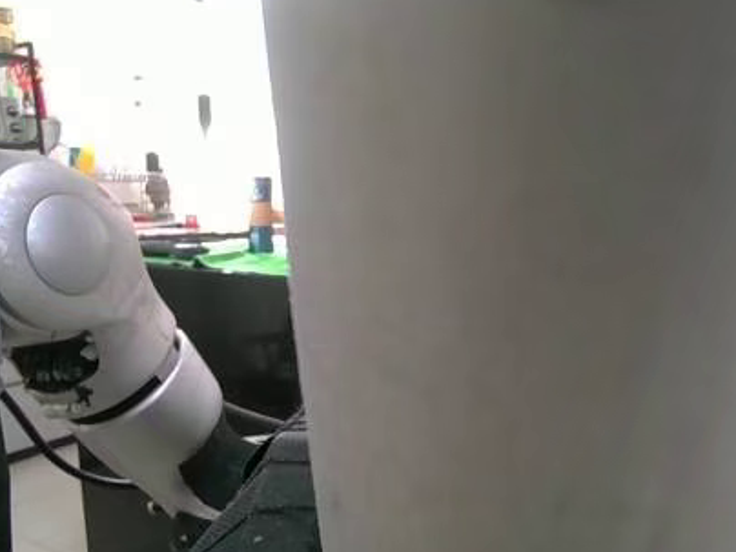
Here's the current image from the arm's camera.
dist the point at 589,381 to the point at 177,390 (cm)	31.5
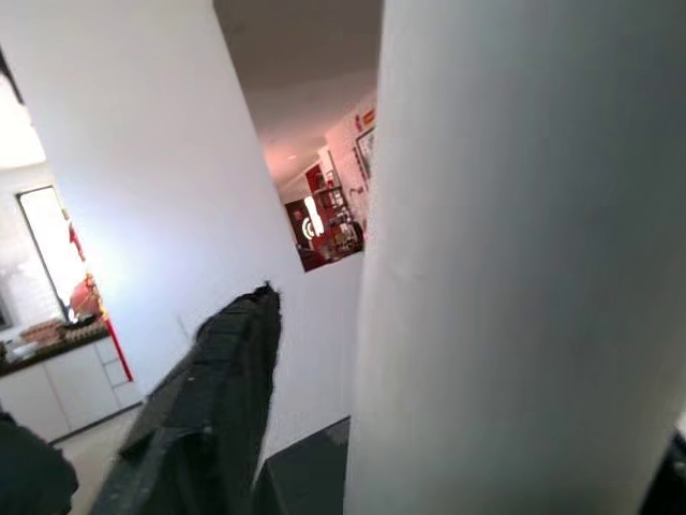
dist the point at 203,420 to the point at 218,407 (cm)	0.3
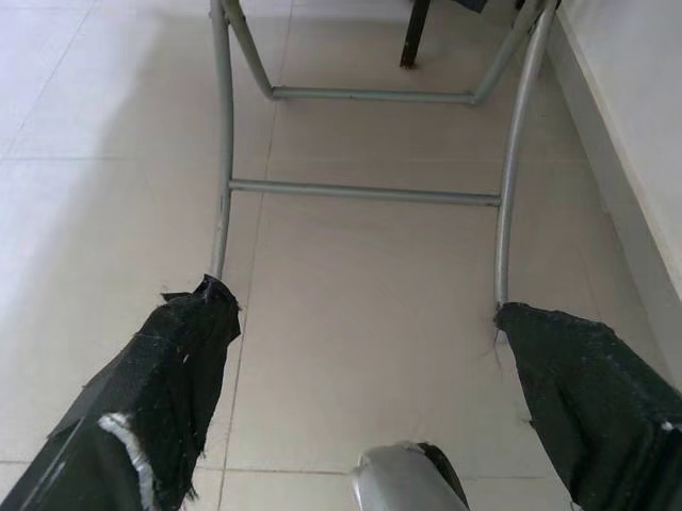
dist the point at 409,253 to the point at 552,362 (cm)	76.7
